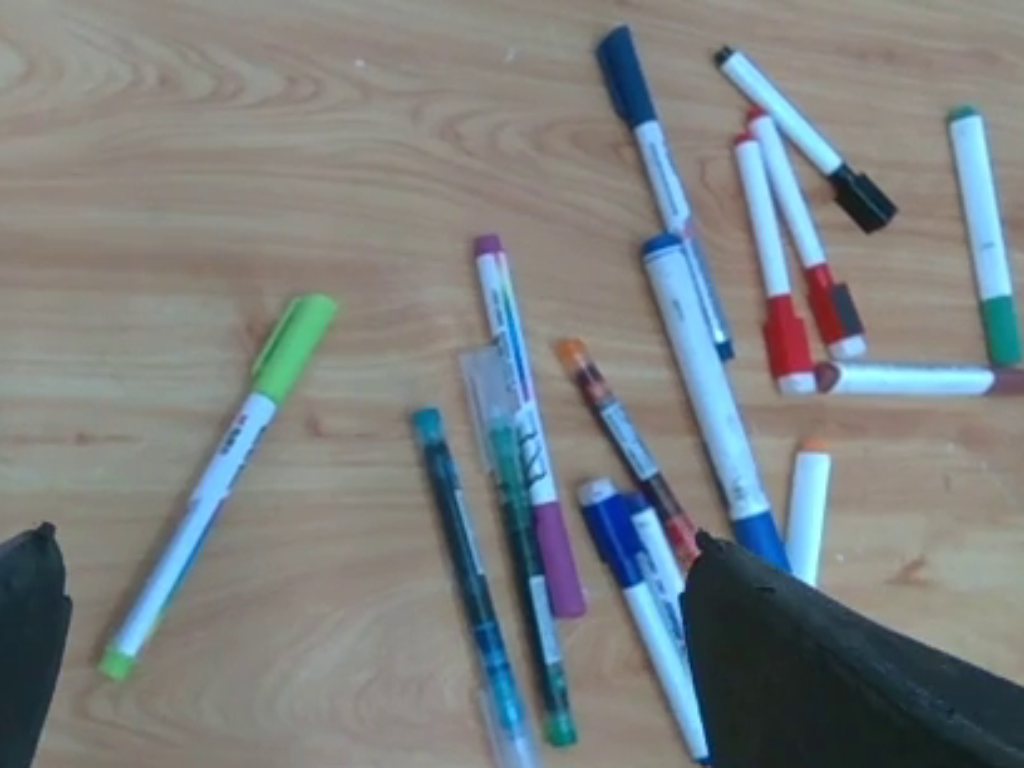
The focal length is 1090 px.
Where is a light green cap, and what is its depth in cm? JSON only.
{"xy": [307, 314], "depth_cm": 36.6}
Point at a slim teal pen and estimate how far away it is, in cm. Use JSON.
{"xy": [515, 749], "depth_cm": 36.5}
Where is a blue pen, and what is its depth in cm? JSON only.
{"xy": [618, 51], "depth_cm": 43.4}
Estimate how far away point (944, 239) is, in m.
0.490
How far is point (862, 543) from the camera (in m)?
0.440
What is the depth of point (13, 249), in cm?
34.6
